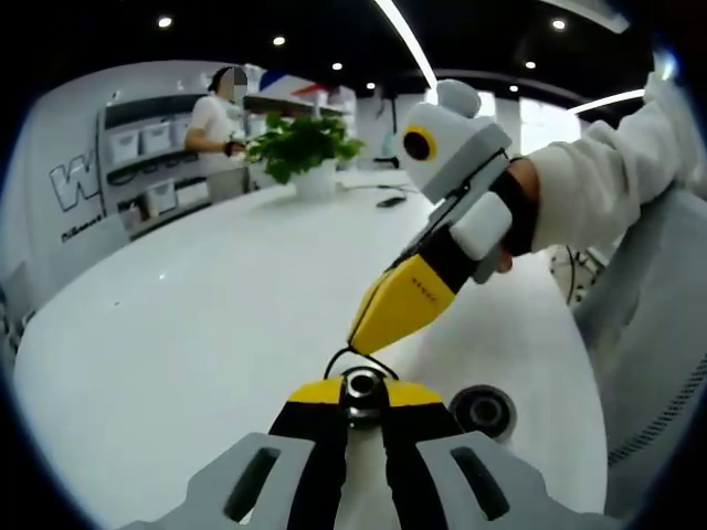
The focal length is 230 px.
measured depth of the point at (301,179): 0.690 m
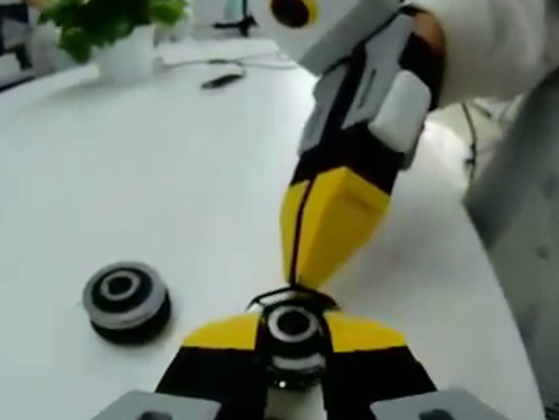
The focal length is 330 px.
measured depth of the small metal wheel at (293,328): 0.128 m
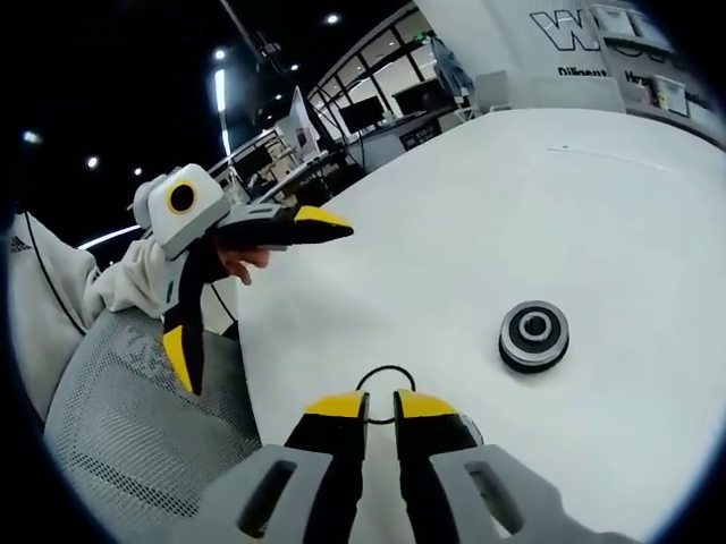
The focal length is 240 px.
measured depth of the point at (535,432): 0.082 m
